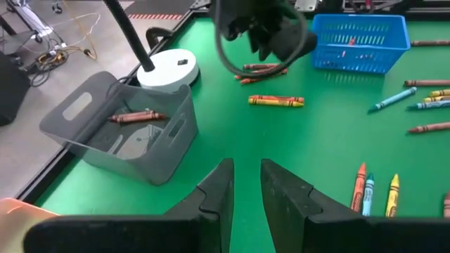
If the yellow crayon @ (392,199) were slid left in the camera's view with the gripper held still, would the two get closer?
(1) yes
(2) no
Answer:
(1)
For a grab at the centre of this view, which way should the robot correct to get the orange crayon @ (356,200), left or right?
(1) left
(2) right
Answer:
(2)
